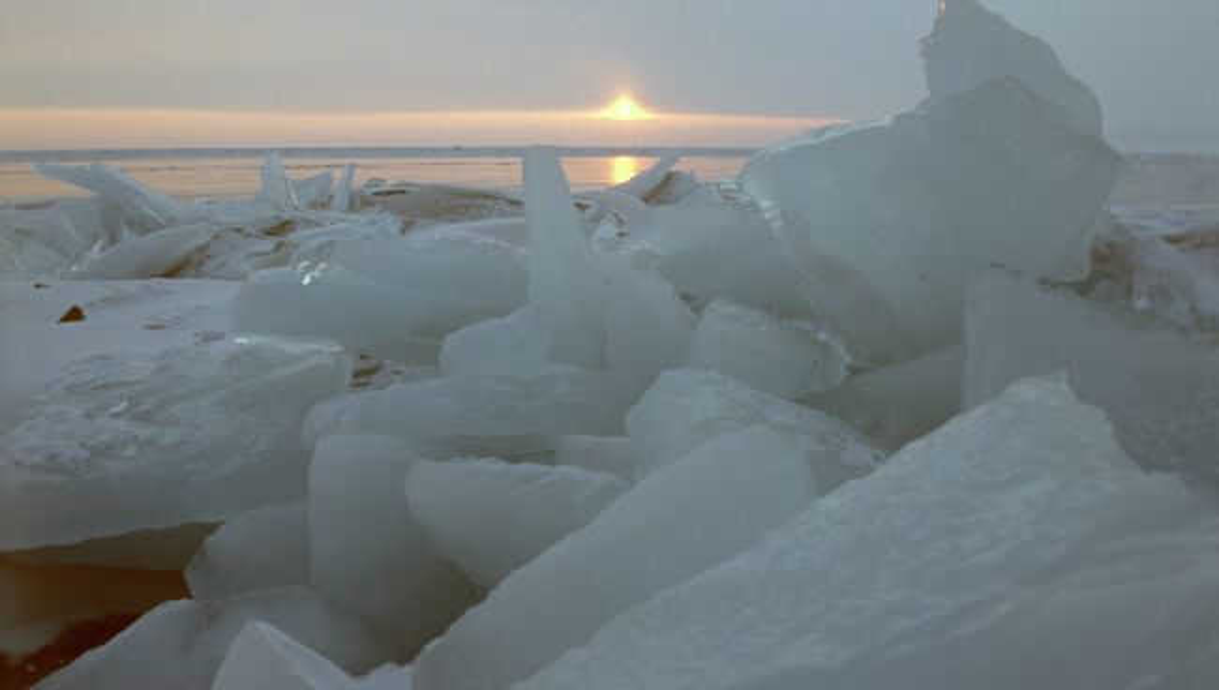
the depth at the jagged ice shard at pixel (561, 267), in feet?
Answer: 9.5 ft
Let me know the depth of the broken ice chunk at pixel (933, 210). Give it in feet.
Answer: 8.9 ft
I'm trying to tell which is farther from the camera, pixel (931, 128) or pixel (1086, 593).
Answer: pixel (931, 128)
distance camera pixel (698, 270)
Give it in feet.
Answer: 10.6 ft
Please tell me the depth of pixel (790, 220) as seen from the camera. Give it in feet.
Answer: 9.3 ft
So how far is the jagged ice shard at pixel (561, 267) from the broken ice chunk at pixel (933, 210), in feet?
Answer: 2.4 ft
